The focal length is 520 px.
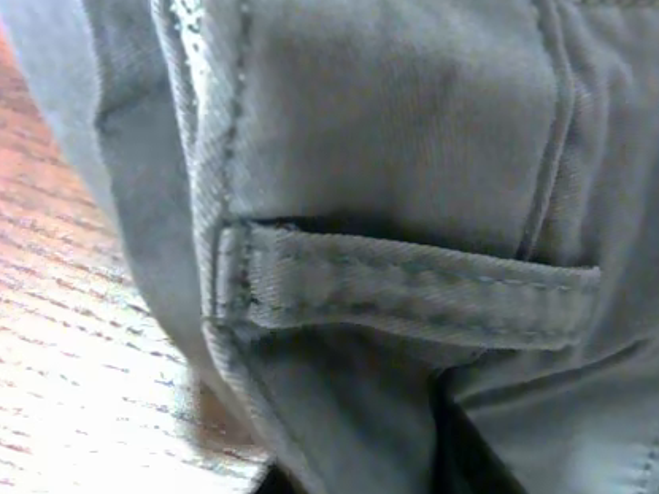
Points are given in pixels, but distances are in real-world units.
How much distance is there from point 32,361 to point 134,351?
1.8cm

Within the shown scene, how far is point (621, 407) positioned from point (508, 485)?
5.8 centimetres

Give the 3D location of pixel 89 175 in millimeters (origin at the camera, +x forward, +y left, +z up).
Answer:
(93, 41, 12)

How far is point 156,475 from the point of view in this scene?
0.101 metres

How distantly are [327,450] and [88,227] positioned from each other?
0.057 m

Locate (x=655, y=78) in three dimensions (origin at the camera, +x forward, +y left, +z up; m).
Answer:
(0.088, -0.059, 0.031)

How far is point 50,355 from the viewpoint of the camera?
3.85 inches

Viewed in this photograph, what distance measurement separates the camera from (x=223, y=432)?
101mm

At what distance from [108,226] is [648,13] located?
0.103m

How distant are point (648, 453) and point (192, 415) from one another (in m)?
0.095

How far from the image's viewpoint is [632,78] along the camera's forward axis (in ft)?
0.283

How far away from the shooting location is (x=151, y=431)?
100 millimetres

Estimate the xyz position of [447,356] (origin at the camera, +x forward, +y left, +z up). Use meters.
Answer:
(0.090, -0.021, -0.019)

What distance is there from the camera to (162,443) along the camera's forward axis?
0.100 metres

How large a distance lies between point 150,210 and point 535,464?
0.090m

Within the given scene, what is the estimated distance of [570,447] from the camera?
103 mm

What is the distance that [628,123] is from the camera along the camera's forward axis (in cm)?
8.7

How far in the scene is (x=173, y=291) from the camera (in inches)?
3.69
